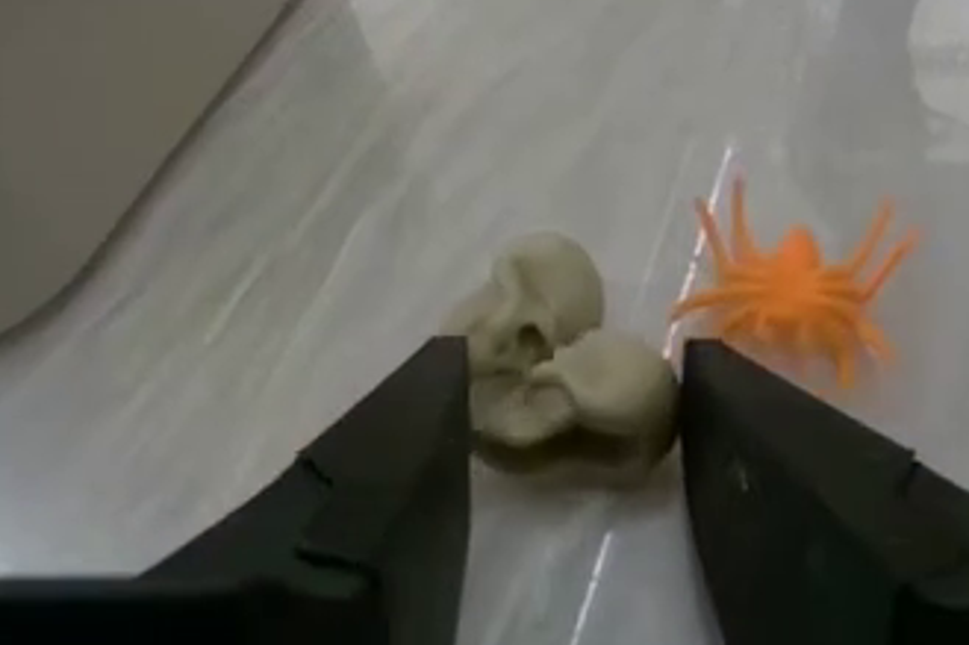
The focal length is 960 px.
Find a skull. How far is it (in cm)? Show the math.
Pixel: (578, 416)
Endpoints: (568, 471), (579, 339)
Apparent span = sqrt((579 - 568)^2 + (471 - 339)^2) = 132 px
True span ≈ 1.5 cm
Depth = focal length * true span / apparent span = 960 * 1.5 / 132 = 10.9 cm
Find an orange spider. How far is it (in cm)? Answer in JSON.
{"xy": [793, 298], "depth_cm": 12.0}
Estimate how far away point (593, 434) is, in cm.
10.7
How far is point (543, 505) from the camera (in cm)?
10.7
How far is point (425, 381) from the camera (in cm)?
9.2
